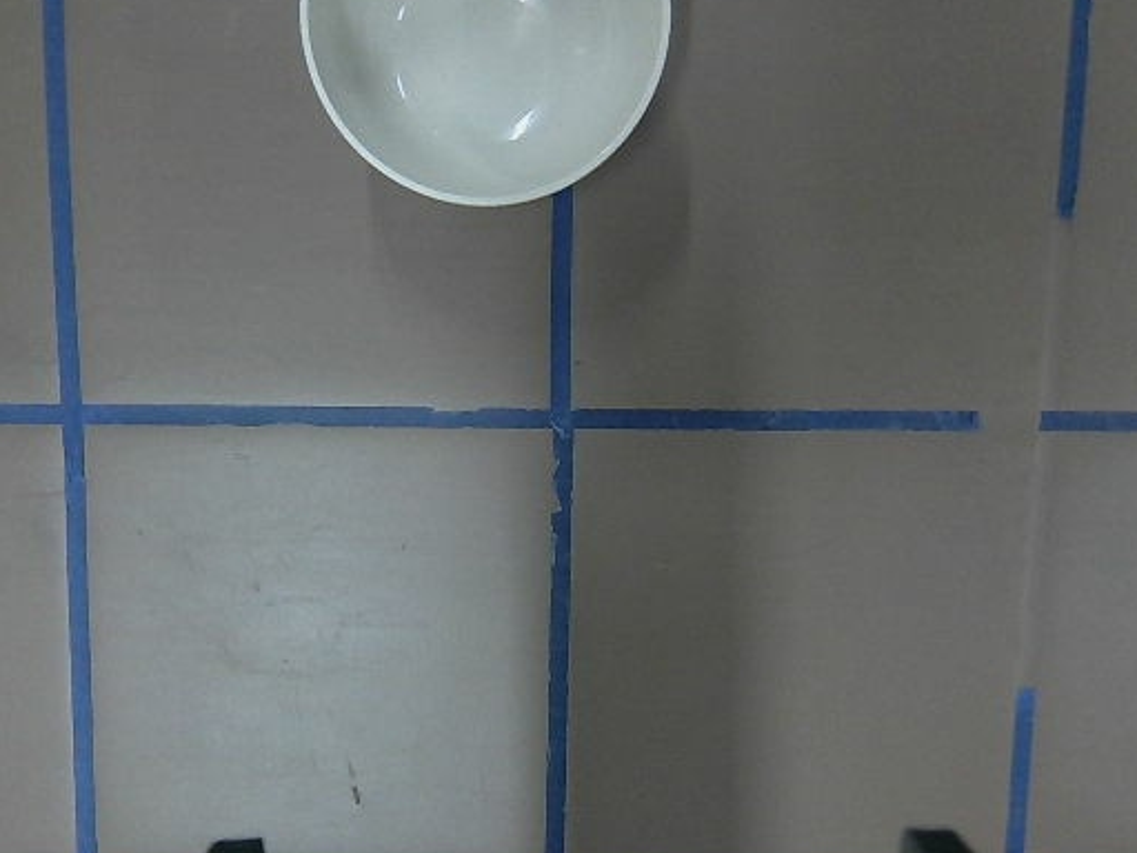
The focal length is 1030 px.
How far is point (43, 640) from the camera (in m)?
0.518
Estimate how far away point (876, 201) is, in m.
0.497
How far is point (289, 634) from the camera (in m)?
0.520
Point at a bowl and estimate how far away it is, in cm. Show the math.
Position in the image: (483, 72)
Endpoints: (312, 77), (658, 77)
Apparent size = 658 − 312 = 346 px
True size ≈ 15.3 cm
Distance = focal length × true size / apparent size = 1030 × 15.3 / 346 = 45.5 cm
